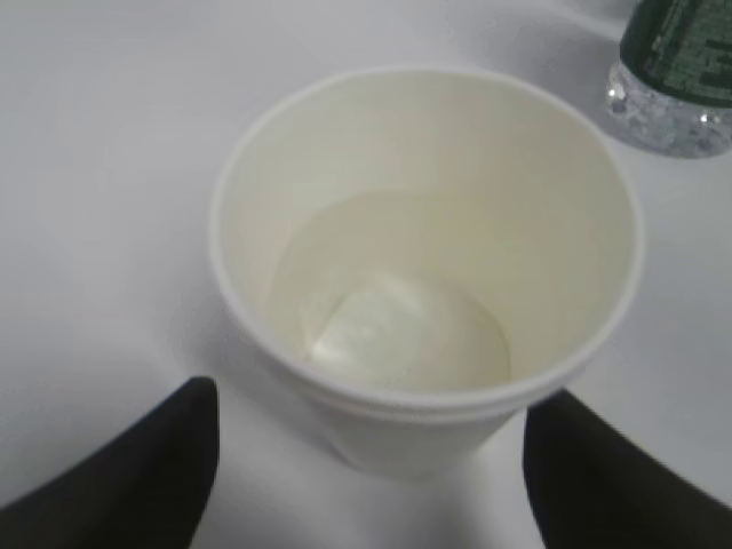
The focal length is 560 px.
Looking through the wrist camera, the vertical separation between the gripper's forward line and the green label is 0.07 m up.
Taken left-right from the claw, the green label is located 0.11 m right.
Distance from the fingertips to the cup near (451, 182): 0.06 m.
You point straight at the bottle after moving 0.11 m right and 0.06 m up.
In the pointing direction, the distance still to close between the jaws and the bottle is 0.12 m.
